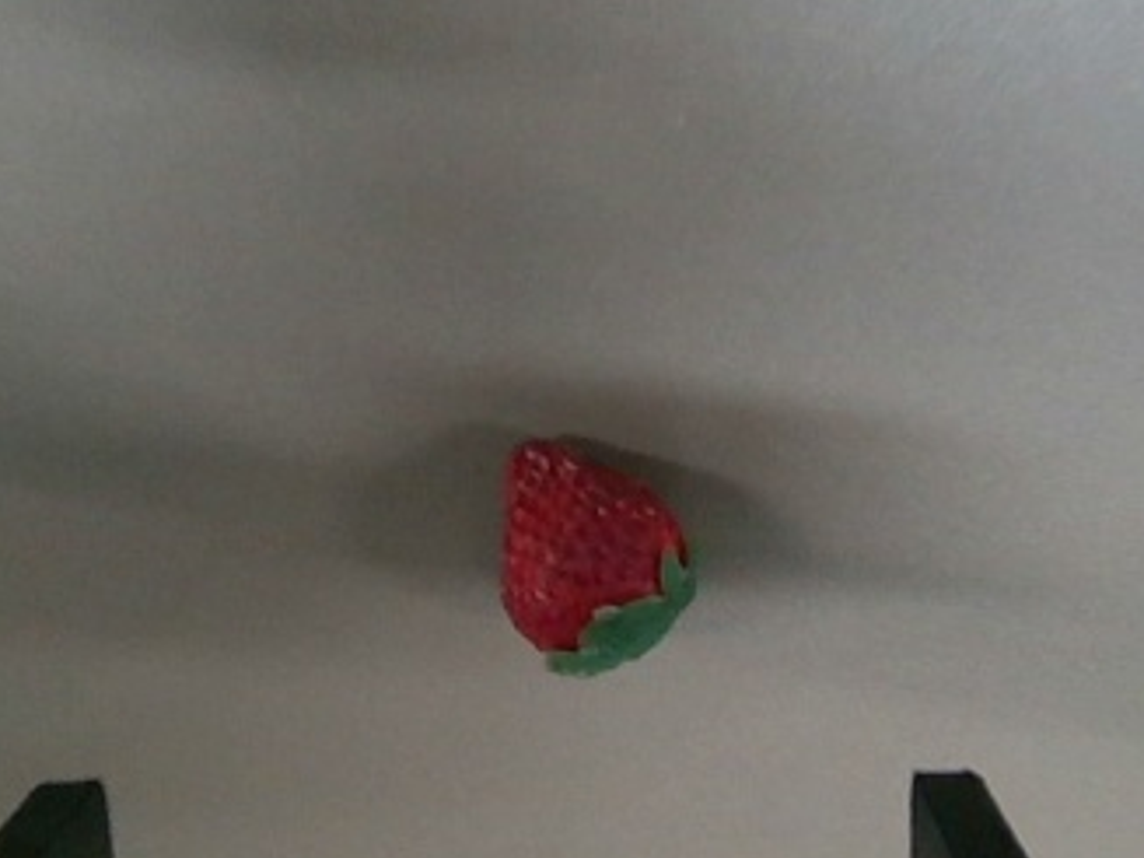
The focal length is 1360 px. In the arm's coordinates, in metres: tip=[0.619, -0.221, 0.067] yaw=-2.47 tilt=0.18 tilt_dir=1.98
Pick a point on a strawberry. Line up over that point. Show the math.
Strawberry: pixel (599, 579)
Spot straight below the gripper: (546, 591)
Error right in the image ~ 0.008 m
Error up in the image ~ 0.002 m
Image right, in the arm's axes = (cos(yaw), sin(yaw)) = (cos(-2.47), sin(-2.47)) = (-0.783, -0.622)
Image up, in the arm's axes = (-sin(yaw), cos(yaw)) = (0.622, -0.783)
Move = error right * image right + error up * image up = 0.008 * (-0.783, -0.622) + 0.002 * (0.622, -0.783) = (-0.005, -0.007) m
Goal = tip + move = (0.619, -0.221) + (-0.005, -0.007) = (0.614, -0.228) m
Length of the move = sqrt((-0.005)**2 + (-0.007)**2) = 0.009 m
Lined up already (within 0.02 m)? 0.009 < 0.02, so yes
